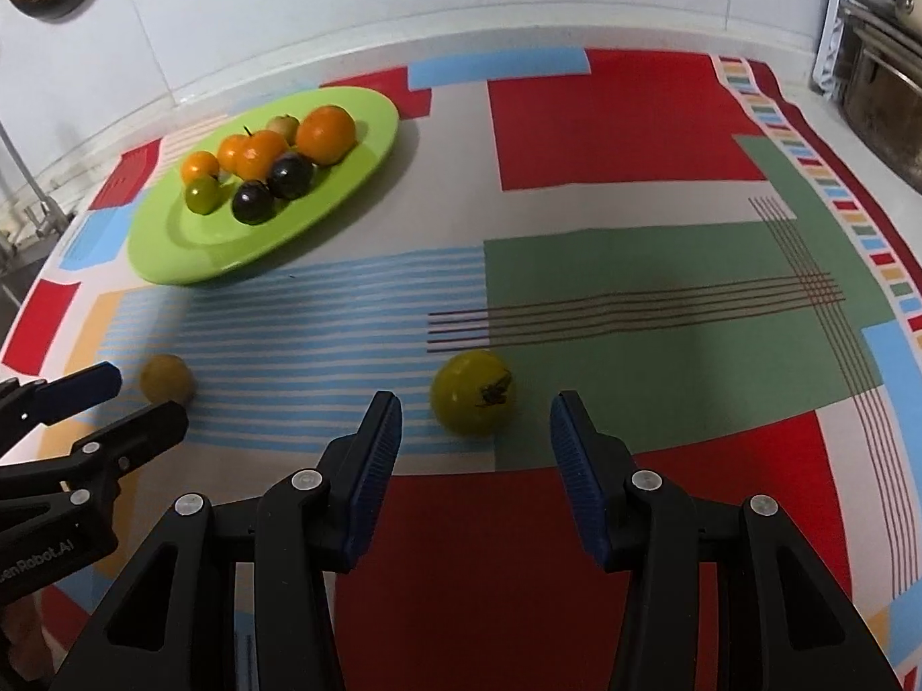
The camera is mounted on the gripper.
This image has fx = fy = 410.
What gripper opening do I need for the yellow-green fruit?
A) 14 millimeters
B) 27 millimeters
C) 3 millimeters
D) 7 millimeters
B
